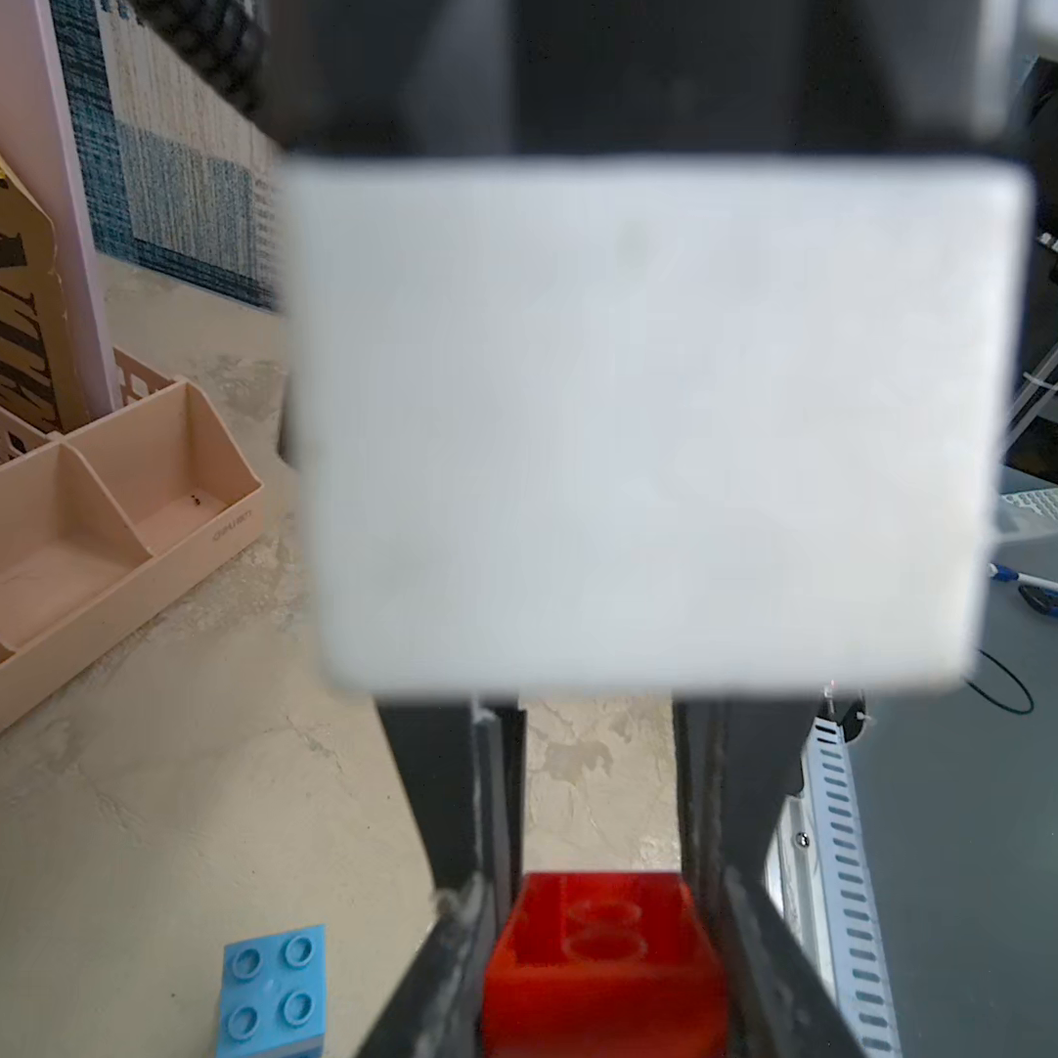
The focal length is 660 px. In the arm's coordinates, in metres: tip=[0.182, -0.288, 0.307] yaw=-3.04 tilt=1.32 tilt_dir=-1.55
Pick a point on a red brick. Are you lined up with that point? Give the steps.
Red brick: at (599, 968)
Going straight down, the gripper lands at: (616, 909)
Error right in the image ≈ -0.004 m
Error up in the image ≈ -0.010 m
Image right, in the arm's axes = (cos(yaw), sin(yaw)) = (cos(-3.04), sin(-3.04)) = (-0.995, -0.101)
Image up, in the arm's axes = (-sin(yaw), cos(yaw)) = (0.101, -0.995)
Move = error right · image right + error up · image up = -0.004 · (-0.995, -0.101) + (-0.010) · (0.101, -0.995) = (0.003, 0.010) m
New position = tip + move = (0.182, -0.288) + (0.003, 0.010) = (0.185, -0.278) m
Length of the move = √(0.003² + 0.010²) = 0.010 m
Lined up (within 0.02 m)? 0.010 < 0.02, so yes
